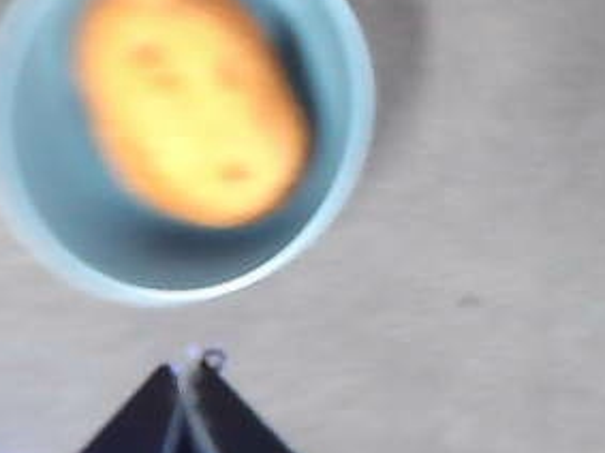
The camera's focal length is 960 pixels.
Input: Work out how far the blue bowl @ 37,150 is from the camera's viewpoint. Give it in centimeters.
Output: Roughly 31.5 centimeters.
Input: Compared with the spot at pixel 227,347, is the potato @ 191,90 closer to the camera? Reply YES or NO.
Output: YES
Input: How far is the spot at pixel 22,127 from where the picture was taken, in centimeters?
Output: The spot at pixel 22,127 sits about 31.1 centimeters away.
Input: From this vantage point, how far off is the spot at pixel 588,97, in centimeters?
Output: Roughly 34.2 centimeters from the viewpoint.
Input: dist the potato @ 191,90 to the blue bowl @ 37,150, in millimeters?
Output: I'd say 61 millimeters.
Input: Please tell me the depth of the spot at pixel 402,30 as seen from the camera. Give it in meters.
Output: 0.349 meters from the camera.
